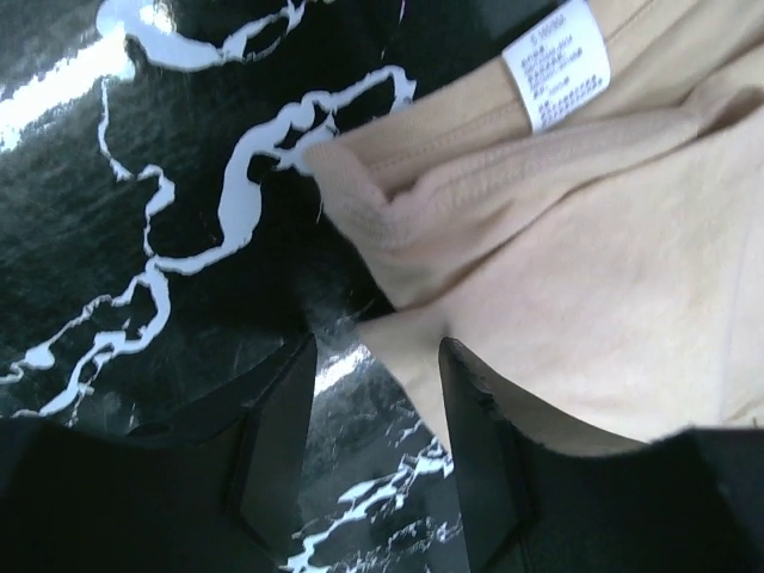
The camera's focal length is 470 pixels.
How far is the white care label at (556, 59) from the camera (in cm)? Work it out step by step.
True size ≈ 2.8 cm
Opposite edges: (540, 23), (579, 107)
Apparent size = √((579 − 540)² + (107 − 23)²) = 93 px
Distance from the camera = focal length × true size ÷ apparent size = 470 × 2.8 ÷ 93 = 14.2 cm
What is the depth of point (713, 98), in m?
0.154
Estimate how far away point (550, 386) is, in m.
0.185
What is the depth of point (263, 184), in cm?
13.1
